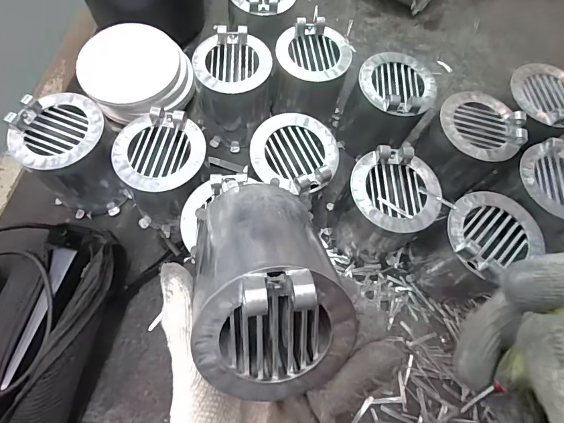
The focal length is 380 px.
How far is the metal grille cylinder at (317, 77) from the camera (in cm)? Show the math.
Edges: (322, 17), (322, 123)
True span: about 13.4 cm
Apparent span = 123 - 17 = 106 px
Depth = focal length * true span / apparent span = 380 * 13.4 / 106 = 48.0 cm
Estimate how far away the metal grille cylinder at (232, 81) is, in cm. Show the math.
Edges: (238, 27), (238, 152)
True span: about 15.2 cm
Apparent span = 152 - 27 = 125 px
Depth = focal length * true span / apparent span = 380 * 15.2 / 125 = 46.2 cm
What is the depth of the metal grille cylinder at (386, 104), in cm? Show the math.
Edges: (417, 60), (345, 152)
True span: about 14.2 cm
Apparent span = sqrt((417 - 345)^2 + (152 - 60)^2) = 117 px
Depth = focal length * true span / apparent span = 380 * 14.2 / 117 = 46.1 cm
